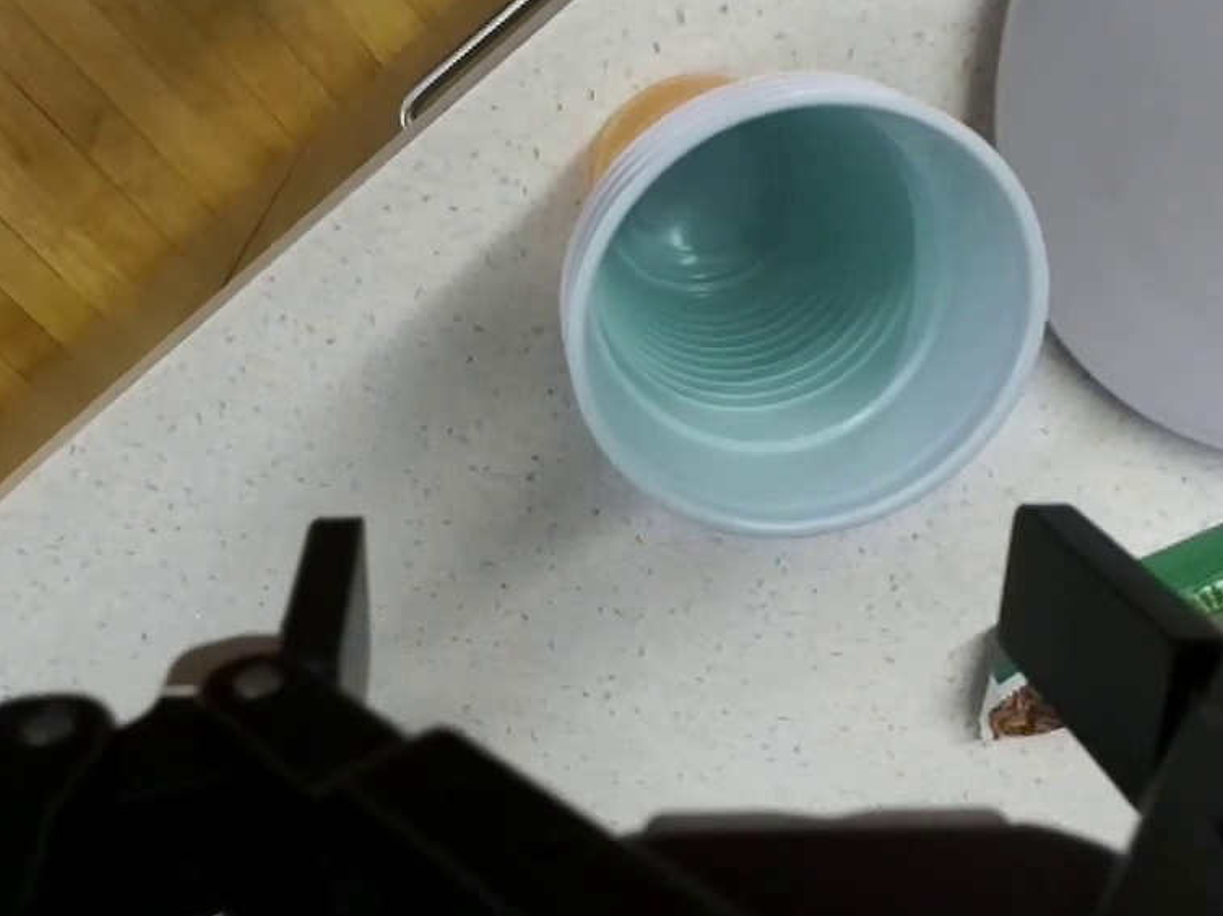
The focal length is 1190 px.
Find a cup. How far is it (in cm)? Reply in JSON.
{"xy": [803, 273], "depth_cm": 32.4}
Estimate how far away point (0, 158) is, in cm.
119.3
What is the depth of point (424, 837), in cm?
8.6
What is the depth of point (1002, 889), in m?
0.09
